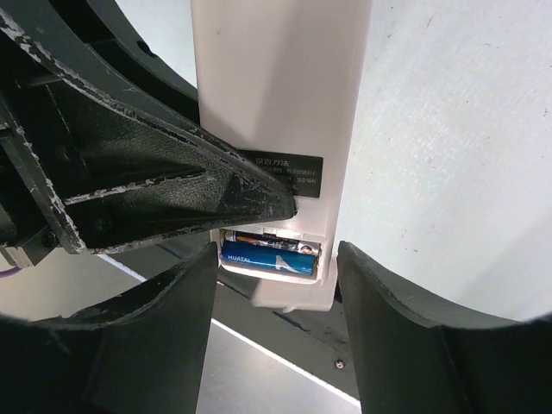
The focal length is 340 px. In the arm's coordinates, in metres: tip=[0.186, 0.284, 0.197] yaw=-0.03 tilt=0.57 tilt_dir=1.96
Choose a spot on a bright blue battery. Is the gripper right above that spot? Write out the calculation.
Bright blue battery: pixel (269, 256)
Spot straight below the gripper: (276, 247)
Offset right in the picture: about -0.002 m
Offset up in the picture: about -0.002 m
Picture right, in the arm's axes = (cos(yaw), sin(yaw)) = (cos(-0.03), sin(-0.03)) = (1.000, -0.030)
Picture up, in the arm's axes = (-sin(yaw), cos(yaw)) = (0.030, 1.000)
Move = offset right * picture right + offset up * picture up = -0.002 * (1.000, -0.030) + (-0.002) * (0.030, 1.000) = (-0.002, -0.002) m
Goal = tip + move = (0.186, 0.284) + (-0.002, -0.002) = (0.184, 0.282) m
Length of the move = sqrt((-0.002)^2 + (-0.002)^2) = 0.003 m
Lined up (within 0.02 m)? 0.003 < 0.02, so yes
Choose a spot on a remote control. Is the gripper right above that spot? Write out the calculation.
Remote control: pixel (280, 103)
Spot straight below the gripper: (276, 247)
Offset right in the picture: about 0.006 m
Offset up in the picture: about 0.062 m
Picture right, in the arm's axes = (cos(yaw), sin(yaw)) = (cos(-0.03), sin(-0.03)) = (1.000, -0.030)
Picture up, in the arm's axes = (-sin(yaw), cos(yaw)) = (0.030, 1.000)
Move = offset right * picture right + offset up * picture up = 0.006 * (1.000, -0.030) + 0.062 * (0.030, 1.000) = (0.008, 0.062) m
Goal = tip + move = (0.186, 0.284) + (0.008, 0.062) = (0.194, 0.346) m
Length of the move = sqrt(0.008^2 + 0.062^2) = 0.063 m
Lined up (within 0.02 m)? 0.063 >= 0.02, so no
